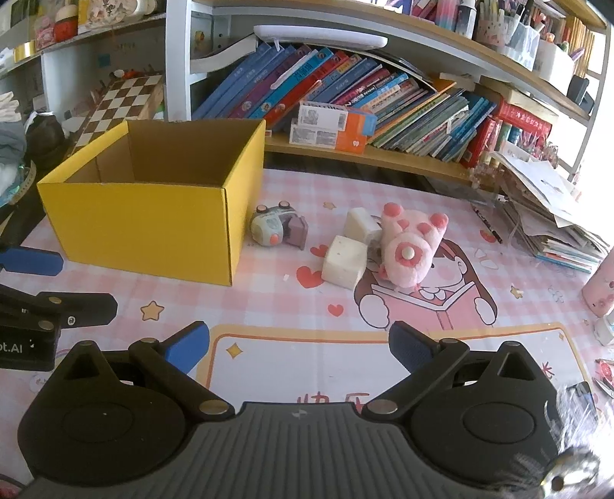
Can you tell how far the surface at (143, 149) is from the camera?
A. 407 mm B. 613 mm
A. 407 mm
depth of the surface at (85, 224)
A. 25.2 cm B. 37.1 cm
A. 25.2 cm
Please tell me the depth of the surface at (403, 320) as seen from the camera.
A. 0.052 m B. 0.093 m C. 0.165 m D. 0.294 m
D. 0.294 m
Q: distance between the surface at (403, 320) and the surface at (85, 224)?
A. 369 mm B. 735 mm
A. 369 mm
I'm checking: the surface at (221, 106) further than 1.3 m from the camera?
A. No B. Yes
A. No
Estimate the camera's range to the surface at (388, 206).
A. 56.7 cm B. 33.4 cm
B. 33.4 cm
